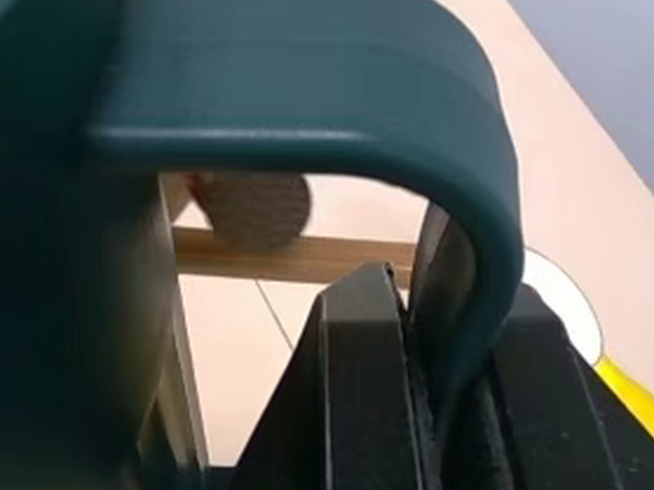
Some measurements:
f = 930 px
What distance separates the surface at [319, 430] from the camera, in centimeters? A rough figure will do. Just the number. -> 7
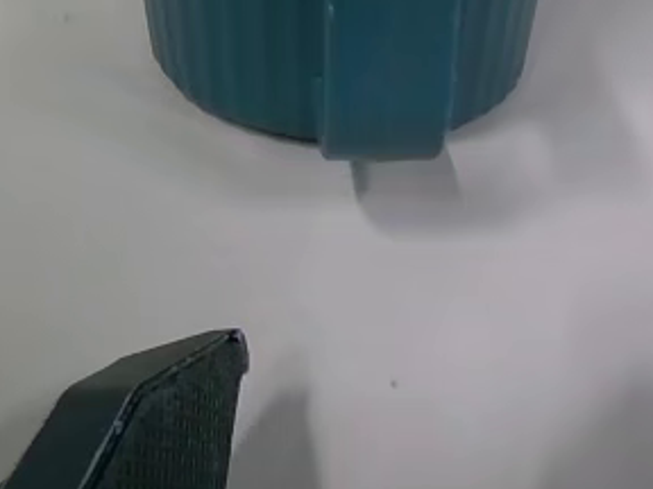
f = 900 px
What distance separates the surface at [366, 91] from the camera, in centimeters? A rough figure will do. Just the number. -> 12
